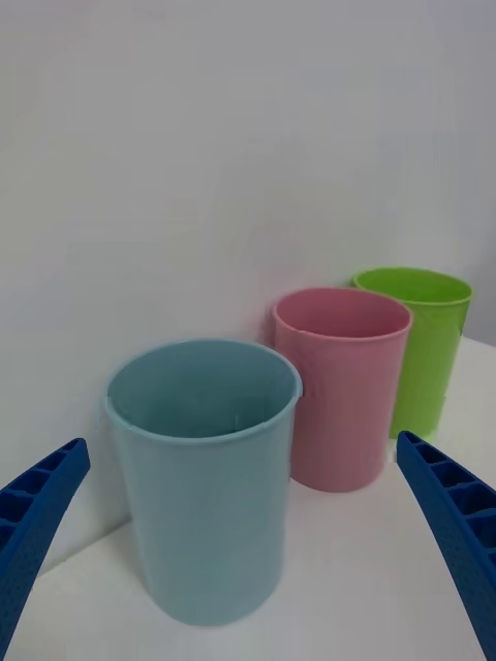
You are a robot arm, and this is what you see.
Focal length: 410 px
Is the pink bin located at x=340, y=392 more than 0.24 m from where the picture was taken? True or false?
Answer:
true
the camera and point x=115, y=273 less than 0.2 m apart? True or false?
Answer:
false
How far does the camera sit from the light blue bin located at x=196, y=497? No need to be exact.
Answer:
0.30 m
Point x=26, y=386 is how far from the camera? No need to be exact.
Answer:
0.36 m
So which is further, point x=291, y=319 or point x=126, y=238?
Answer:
point x=291, y=319
